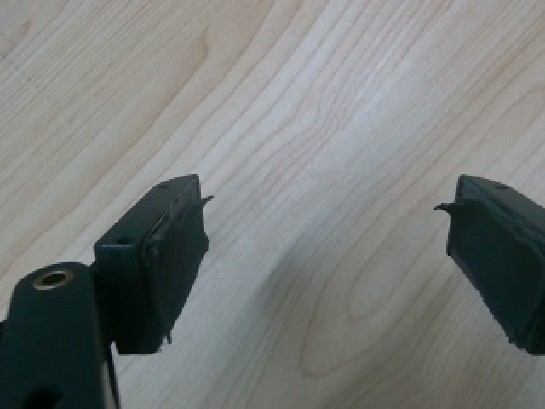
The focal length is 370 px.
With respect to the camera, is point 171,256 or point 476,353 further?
point 476,353

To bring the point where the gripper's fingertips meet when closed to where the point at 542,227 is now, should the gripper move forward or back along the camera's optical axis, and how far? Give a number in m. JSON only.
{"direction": "back", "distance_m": 0.041}

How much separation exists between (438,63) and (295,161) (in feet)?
0.22

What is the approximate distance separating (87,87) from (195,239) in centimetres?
12.0

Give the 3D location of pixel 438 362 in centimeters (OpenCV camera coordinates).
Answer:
(4.9, 4.6, 10.5)

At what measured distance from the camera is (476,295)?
4.24 inches

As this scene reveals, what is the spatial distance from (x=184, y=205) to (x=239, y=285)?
45 mm

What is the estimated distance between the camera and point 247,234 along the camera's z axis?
0.13 metres

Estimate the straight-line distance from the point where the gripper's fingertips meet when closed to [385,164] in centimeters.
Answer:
3.3

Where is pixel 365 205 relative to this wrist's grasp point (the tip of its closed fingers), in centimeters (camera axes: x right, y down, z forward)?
(1.4, -0.2, 1.5)

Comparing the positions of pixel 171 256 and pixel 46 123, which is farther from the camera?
pixel 46 123

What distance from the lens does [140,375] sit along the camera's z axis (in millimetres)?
127

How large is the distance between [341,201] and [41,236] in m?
0.12

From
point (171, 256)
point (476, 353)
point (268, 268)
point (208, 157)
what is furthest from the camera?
point (208, 157)

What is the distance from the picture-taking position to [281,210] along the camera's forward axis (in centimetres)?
13.3

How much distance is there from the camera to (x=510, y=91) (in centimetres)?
12.5

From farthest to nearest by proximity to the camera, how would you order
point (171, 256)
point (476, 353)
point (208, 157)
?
1. point (208, 157)
2. point (476, 353)
3. point (171, 256)

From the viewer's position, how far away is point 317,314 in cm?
11.8

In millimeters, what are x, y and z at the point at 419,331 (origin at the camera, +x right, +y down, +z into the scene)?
(45, 39, 109)

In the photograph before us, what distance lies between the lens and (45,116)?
0.585ft

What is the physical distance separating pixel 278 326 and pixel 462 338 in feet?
0.18

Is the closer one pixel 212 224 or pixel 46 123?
pixel 212 224

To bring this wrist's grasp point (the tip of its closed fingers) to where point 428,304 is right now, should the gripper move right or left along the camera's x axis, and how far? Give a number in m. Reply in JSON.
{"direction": "right", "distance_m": 0.030}

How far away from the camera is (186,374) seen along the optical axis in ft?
0.40

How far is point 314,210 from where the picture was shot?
0.13 meters

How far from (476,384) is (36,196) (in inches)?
7.03

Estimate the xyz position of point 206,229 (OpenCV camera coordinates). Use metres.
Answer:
(-0.024, 0.009, 0.138)
